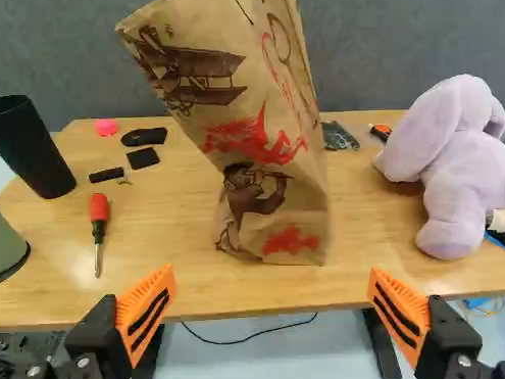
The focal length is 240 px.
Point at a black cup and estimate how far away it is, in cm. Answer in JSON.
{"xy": [9, 122], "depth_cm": 36.5}
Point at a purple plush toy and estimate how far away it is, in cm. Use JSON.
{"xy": [444, 144], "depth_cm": 38.2}
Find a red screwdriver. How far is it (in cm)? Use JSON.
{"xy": [97, 202], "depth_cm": 42.7}
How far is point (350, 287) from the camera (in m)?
0.34
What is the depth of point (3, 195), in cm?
47.8
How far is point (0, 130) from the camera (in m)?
0.36
